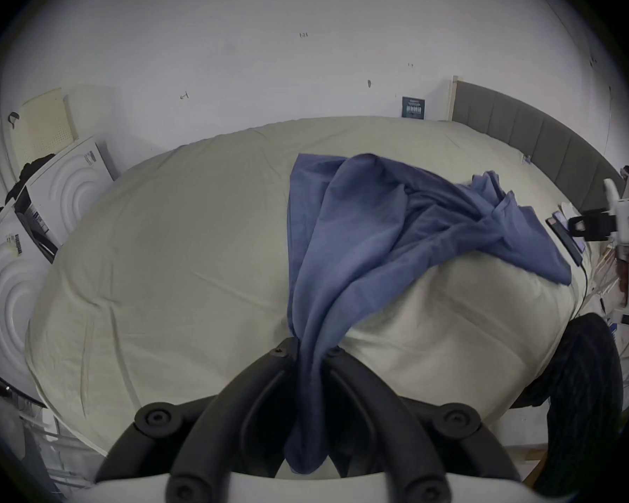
**Question:** Which has the larger distance to the camera, point x=157, y=288 or point x=437, y=111? Answer in JSON.
**Answer:** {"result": "point x=437, y=111"}

**Question:** From this vantage point, how far off is point x=400, y=227? [cm] Answer in JSON.
**Answer:** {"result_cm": 21.2}

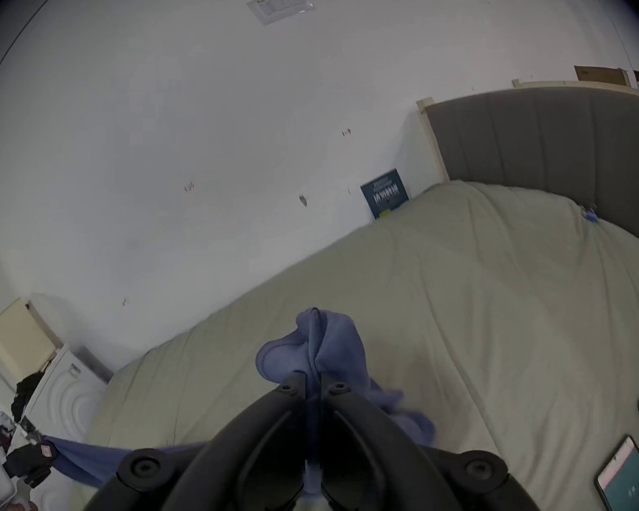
**Question:** Which has the larger distance to the camera, point x=386, y=79 or point x=491, y=245? Answer in JSON.
**Answer:** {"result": "point x=386, y=79"}

**Question:** From this vantage point, how far off is point x=354, y=259? [cm] Answer in JSON.
**Answer:** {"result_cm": 65.0}

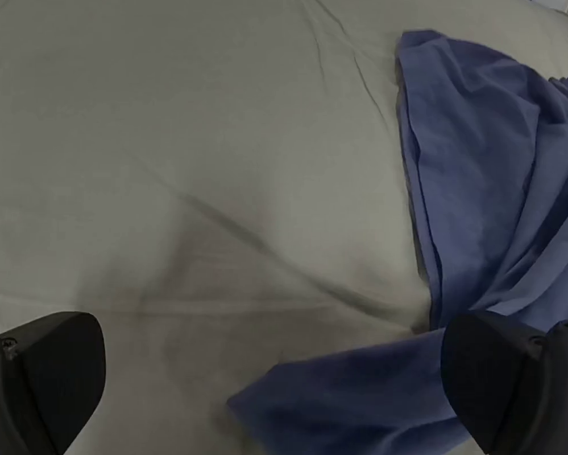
**Question:** Which has the larger distance to the camera, point x=50, y=27 or point x=496, y=21? Answer in JSON.
**Answer:** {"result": "point x=496, y=21"}

**Question:** From this vantage point, how far off is point x=340, y=33? [cm] Answer in JSON.
**Answer:** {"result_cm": 25.2}

